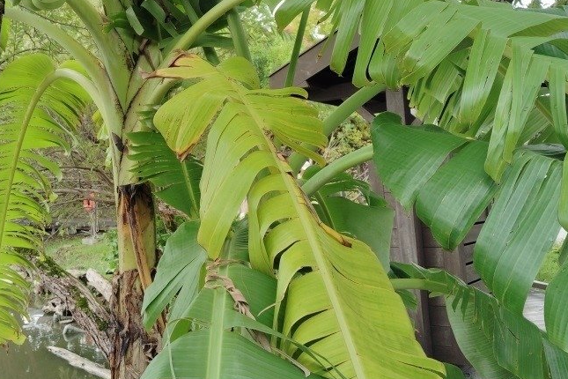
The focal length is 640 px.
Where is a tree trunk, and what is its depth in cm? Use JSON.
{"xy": [131, 290], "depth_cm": 211.5}
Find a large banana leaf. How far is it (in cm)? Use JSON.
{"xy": [291, 231], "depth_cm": 146.8}
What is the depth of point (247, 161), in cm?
149.7
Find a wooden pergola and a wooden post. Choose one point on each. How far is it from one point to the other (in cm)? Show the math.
Wooden pergola: pixel (404, 219), depth ≈ 437.4 cm
Wooden post: pixel (407, 226), depth ≈ 434.0 cm
Gap across the image ≈ 4.4 cm
Depth gap = 437.4 - 434.0 = 3.4 cm
Total distance = sqrt(gap across the image^2 + depth gap^2) = sqrt(4.4^2 + 3.4^2) = 5.6 cm
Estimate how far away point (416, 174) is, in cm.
144.6
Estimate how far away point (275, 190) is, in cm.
154.1
